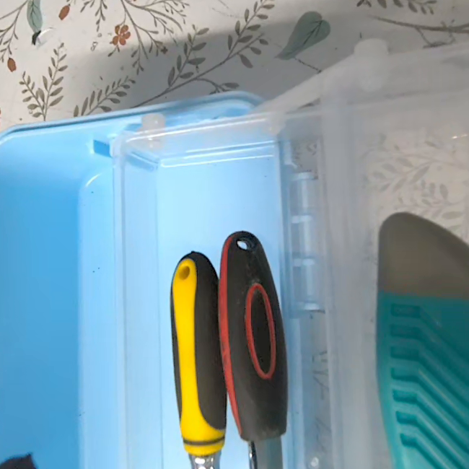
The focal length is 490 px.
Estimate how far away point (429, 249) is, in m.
0.12
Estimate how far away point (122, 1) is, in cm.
30.5
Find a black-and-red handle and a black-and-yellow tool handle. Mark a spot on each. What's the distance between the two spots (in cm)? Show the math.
Black-and-red handle: pixel (248, 300), depth ~ 16.9 cm
Black-and-yellow tool handle: pixel (200, 384), depth ~ 17.2 cm
Difference across the image ~ 3.3 cm
Depth difference = 17.2 - 16.9 = 0.3 cm
Total distance = sqrt(difference across the image**2 + depth difference**2) = sqrt(3.3**2 + 0.3**2) = 3.3 cm
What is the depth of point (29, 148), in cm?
24.1
